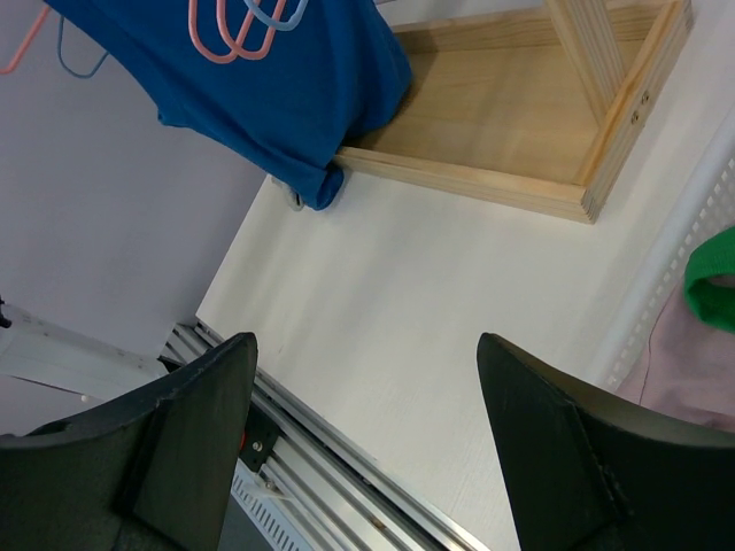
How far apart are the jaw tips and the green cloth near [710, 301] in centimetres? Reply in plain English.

I estimate 26.4 centimetres.

